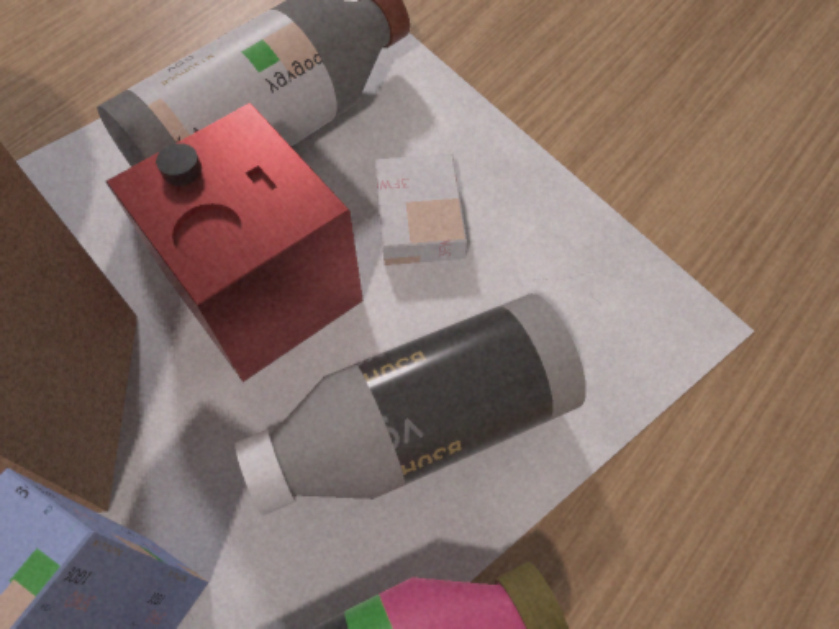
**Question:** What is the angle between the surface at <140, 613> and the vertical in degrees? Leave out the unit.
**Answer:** 0

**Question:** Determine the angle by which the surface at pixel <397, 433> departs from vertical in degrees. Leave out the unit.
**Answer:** 59

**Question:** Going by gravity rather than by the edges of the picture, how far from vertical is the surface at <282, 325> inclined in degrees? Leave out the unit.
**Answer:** 0

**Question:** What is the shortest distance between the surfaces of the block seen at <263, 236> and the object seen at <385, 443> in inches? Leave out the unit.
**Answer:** 1.3

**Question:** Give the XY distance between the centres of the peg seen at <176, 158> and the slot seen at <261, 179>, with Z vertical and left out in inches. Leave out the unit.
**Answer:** 1.3

